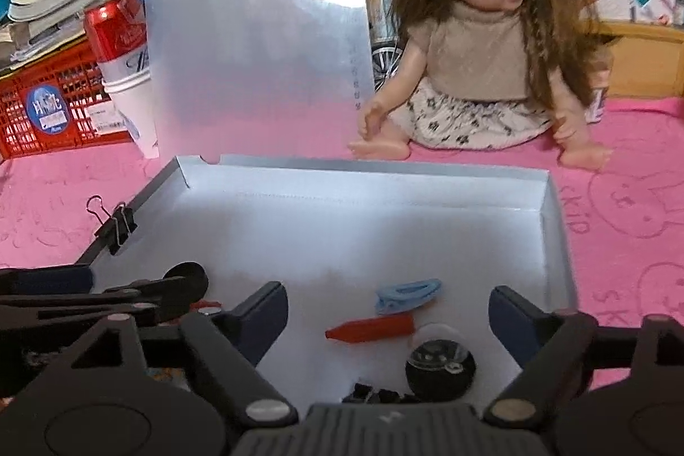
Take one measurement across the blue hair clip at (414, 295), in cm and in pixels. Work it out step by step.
Physical span: about 3.6 cm
Endpoints: (375, 303), (441, 291)
Span in pixels = sqrt((441 - 375)^2 + (303 - 291)^2) = 67 px
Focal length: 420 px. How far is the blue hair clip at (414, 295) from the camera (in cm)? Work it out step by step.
Depth = focal length * physical span / span in pixels = 420 * 3.6 / 67 = 22.6 cm
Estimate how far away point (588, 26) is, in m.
0.322
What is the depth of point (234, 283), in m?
0.247
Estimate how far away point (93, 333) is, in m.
0.070
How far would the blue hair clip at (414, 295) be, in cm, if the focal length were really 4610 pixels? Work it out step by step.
Depth = focal length * physical span / span in pixels = 4610 * 3.6 / 67 = 247.7 cm
